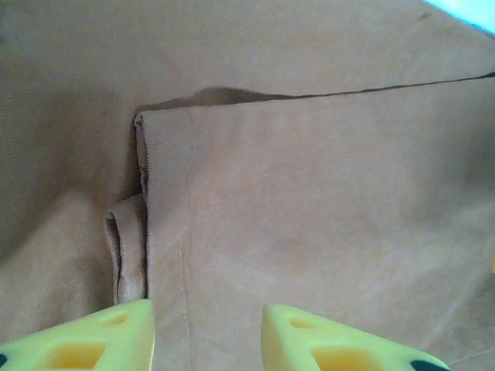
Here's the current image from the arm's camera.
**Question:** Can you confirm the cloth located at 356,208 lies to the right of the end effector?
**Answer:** Yes.

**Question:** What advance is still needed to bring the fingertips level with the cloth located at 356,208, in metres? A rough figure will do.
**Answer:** That'd be 0.12 m.

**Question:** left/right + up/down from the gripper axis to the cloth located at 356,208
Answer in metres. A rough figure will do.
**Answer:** It's 0.09 m to the right and 0.04 m down in the gripper's frame.

